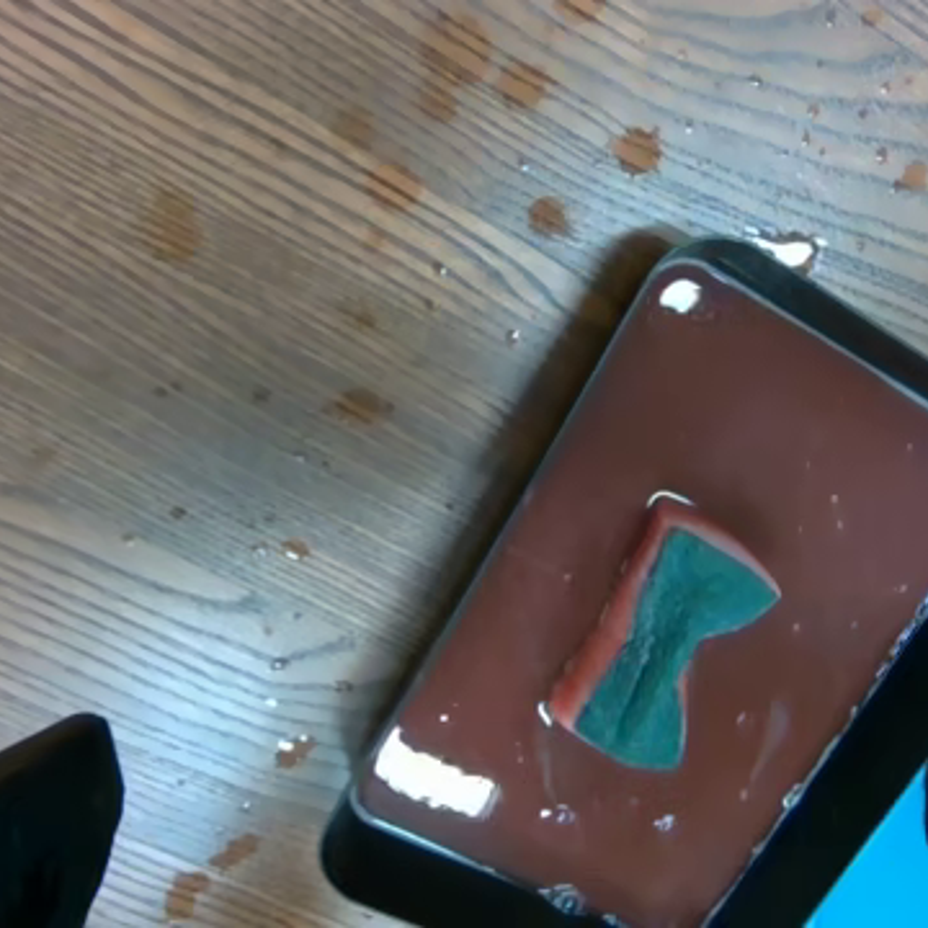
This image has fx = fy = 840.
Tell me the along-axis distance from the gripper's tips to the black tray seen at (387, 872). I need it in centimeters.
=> 15.4 cm from the fingertips.
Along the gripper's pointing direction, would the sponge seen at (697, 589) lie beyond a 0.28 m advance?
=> no
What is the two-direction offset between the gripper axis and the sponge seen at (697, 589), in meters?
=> Move the gripper 0.065 m right and 0.111 m down.
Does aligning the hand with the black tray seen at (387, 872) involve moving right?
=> no
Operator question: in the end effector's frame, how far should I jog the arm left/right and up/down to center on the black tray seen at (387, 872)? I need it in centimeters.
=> Move 5.5 cm left and 21.7 cm down.
